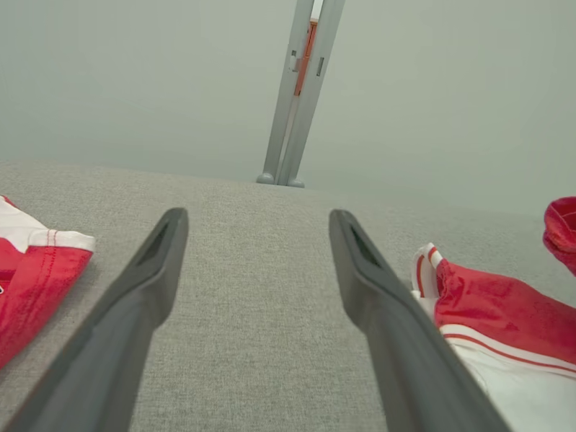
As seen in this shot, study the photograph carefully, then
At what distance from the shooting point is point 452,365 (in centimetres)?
6.6

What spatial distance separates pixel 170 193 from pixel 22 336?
0.221m

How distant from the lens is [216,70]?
65.8 cm

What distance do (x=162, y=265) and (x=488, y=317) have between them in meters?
0.282

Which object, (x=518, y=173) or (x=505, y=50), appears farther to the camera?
(x=518, y=173)

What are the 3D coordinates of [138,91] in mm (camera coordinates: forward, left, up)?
(645, 288, 242)

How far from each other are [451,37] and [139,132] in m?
0.650

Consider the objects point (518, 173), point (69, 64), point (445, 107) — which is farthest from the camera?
point (518, 173)

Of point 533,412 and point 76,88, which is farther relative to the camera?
point 76,88

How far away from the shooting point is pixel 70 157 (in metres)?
0.678

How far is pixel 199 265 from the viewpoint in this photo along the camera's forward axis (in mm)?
288

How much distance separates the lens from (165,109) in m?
0.675

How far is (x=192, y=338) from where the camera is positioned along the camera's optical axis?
0.230 meters

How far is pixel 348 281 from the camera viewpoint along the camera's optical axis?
0.295ft

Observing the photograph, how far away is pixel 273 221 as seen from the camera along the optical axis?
378 mm

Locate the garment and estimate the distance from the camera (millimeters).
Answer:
(513,321), 286 millimeters

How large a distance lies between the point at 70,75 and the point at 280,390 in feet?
2.181

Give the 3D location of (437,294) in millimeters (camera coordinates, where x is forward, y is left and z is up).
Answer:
(300, -120, -63)
